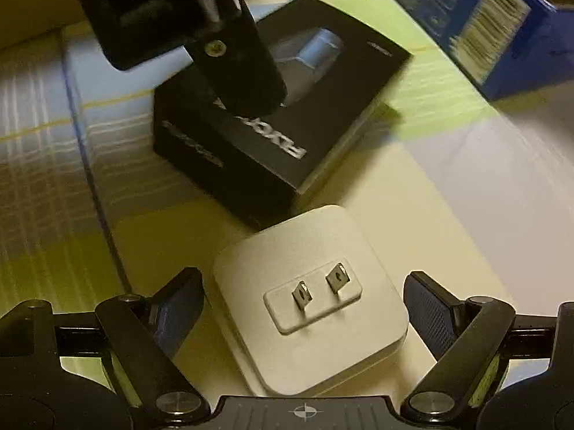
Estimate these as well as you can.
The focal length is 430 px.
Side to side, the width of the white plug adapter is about 53 mm.
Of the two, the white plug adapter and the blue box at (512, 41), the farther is the blue box.
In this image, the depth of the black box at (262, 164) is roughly 164 mm.
